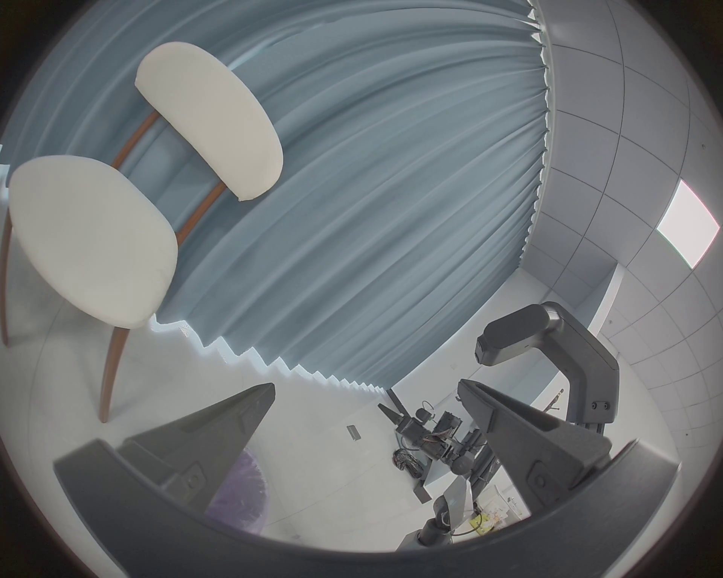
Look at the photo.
Question: Distance to the spot at pixel (x=521, y=279) exceeds distance to the spot at pixel (x=317, y=355) by how much (meters)? Number only.
Answer: 1.24

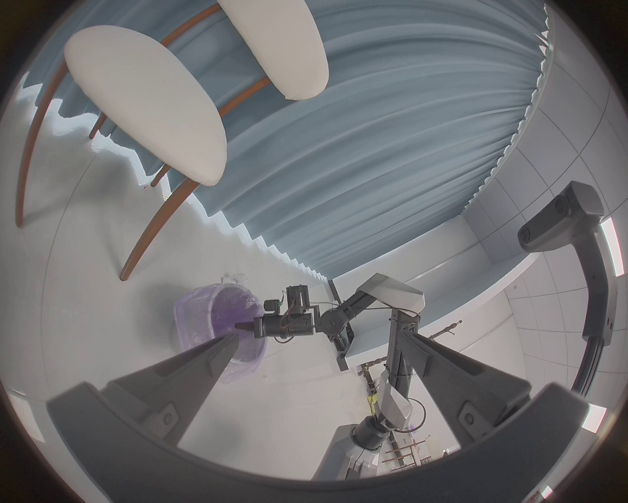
Question: Distance to the spot at pixel (x=388, y=112) exceeds distance to the spot at pixel (x=209, y=129) by how much (meters)? Number only.
Answer: 0.32

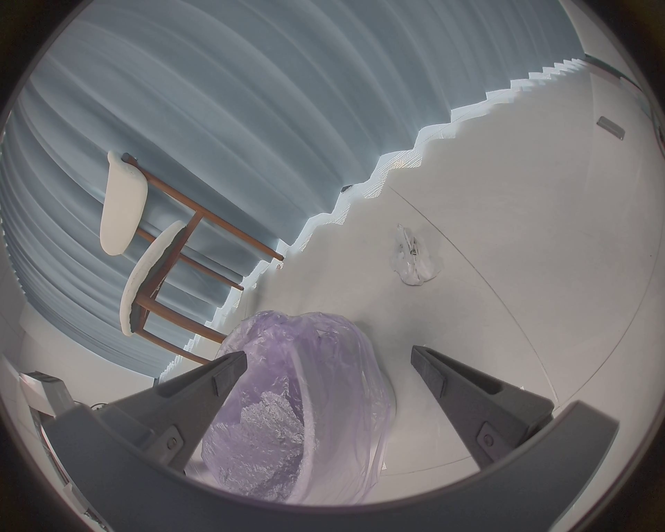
Question: Distance to the spot at pixel (x=240, y=267) exceeds distance to the spot at pixel (x=359, y=414) by how much (meters)? Number only.
Answer: 0.73

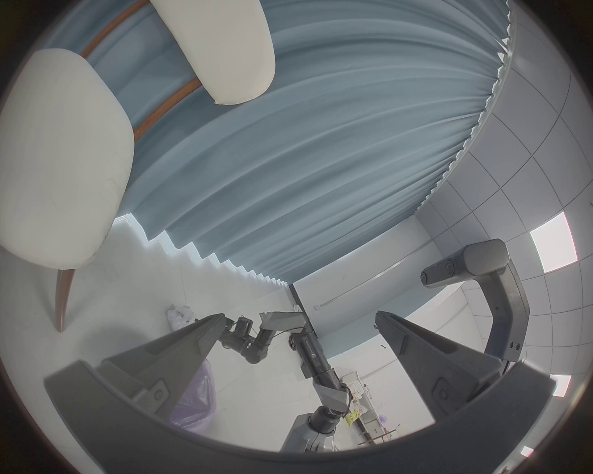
Question: Distance to the spot at pixel (x=258, y=270) exceeds distance to the spot at pixel (x=218, y=106) by how much (meters)? Number only.
Answer: 1.31

